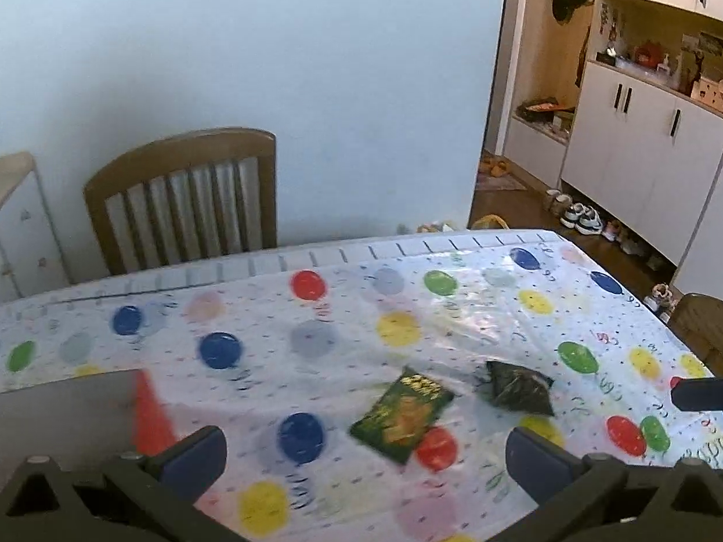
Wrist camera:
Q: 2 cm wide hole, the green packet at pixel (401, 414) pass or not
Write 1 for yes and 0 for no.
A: 0
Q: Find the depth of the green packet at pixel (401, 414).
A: about 35.0 cm
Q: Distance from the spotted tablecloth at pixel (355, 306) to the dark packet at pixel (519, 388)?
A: about 19.5 cm
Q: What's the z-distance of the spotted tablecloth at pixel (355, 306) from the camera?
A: about 46.4 cm
